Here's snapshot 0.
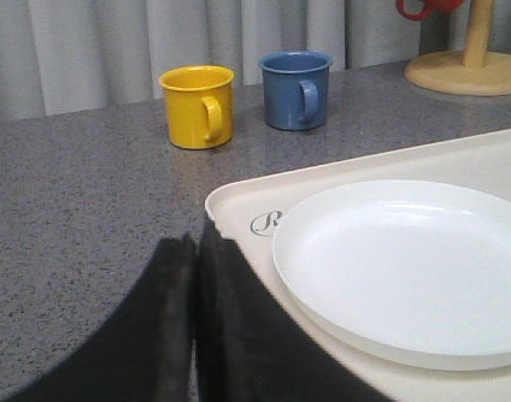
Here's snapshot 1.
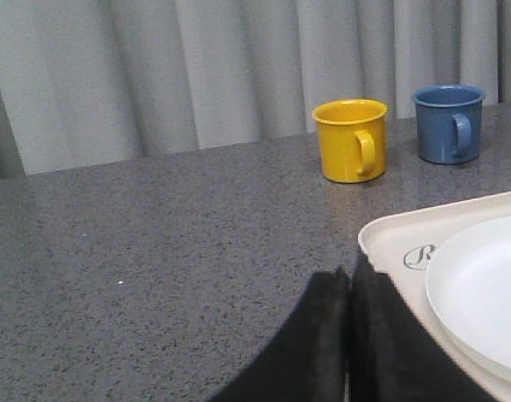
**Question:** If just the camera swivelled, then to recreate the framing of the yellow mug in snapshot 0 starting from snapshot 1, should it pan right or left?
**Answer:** right

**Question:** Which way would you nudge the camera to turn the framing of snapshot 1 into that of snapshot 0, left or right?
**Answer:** right

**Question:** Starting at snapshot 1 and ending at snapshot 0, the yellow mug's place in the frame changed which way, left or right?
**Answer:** left

